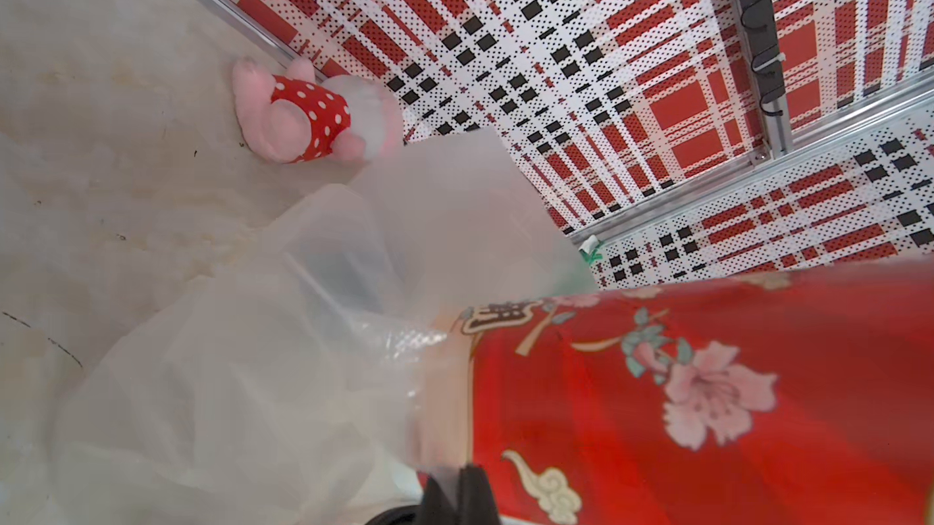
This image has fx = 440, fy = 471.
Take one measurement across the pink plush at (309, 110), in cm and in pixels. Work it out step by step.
Actual span ≈ 16.4 cm
Edge pixels: (236, 111), (402, 109)
Span in pixels = √((402 - 236)² + (111 - 109)²) = 166 px
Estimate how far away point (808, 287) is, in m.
0.104
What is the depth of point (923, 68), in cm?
64.8
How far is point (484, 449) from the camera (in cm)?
12.8
